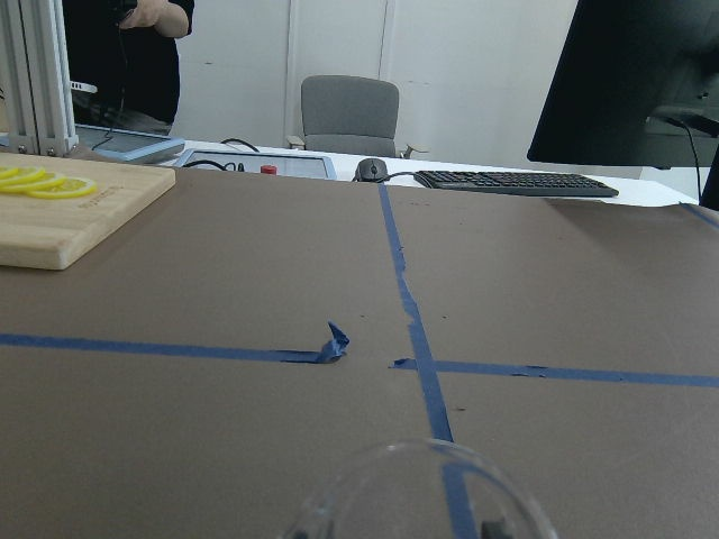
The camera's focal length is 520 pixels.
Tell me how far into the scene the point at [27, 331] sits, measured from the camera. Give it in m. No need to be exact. 0.29
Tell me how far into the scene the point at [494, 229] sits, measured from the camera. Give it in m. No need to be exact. 0.54
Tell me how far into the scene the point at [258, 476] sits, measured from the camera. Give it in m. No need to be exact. 0.21
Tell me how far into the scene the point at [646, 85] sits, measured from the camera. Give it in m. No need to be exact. 0.71
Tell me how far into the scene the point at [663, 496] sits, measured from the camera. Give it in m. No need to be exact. 0.22
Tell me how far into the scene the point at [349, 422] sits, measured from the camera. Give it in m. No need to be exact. 0.24
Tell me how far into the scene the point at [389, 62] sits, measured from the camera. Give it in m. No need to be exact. 2.40
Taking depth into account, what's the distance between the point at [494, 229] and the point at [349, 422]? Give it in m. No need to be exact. 0.34
